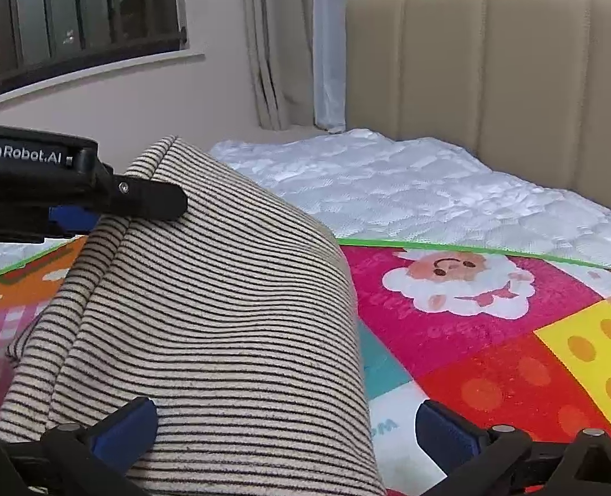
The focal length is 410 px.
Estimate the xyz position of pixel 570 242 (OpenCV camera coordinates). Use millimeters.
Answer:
(286, -16, 383)

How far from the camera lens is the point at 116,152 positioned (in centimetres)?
137.7

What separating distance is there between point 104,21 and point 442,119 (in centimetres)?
129.7

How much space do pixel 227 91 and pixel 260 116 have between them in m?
0.172

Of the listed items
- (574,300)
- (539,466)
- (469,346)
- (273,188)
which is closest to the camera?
(539,466)

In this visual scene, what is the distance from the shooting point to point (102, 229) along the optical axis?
0.163 meters

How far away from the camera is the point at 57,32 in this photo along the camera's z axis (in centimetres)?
117.6

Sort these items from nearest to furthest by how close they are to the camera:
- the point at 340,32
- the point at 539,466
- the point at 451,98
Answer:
the point at 539,466
the point at 451,98
the point at 340,32

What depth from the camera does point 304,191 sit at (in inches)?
20.60

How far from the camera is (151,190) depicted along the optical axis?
168 mm

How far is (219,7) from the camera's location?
1397 millimetres

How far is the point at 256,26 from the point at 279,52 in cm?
13.8

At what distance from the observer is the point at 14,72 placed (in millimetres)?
1090

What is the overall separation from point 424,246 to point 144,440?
1.005ft

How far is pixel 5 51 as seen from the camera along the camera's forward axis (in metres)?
1.076

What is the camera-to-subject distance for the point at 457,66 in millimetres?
640

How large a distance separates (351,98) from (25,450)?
36.04 inches

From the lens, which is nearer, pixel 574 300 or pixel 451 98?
pixel 574 300

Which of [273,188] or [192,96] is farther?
[192,96]

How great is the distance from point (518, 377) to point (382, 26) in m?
0.759

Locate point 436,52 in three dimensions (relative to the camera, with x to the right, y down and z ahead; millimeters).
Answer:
(237, -361, 667)

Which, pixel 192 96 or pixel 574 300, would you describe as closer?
pixel 574 300

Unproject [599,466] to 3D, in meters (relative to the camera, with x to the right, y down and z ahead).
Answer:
(0.067, 0.045, 0.065)
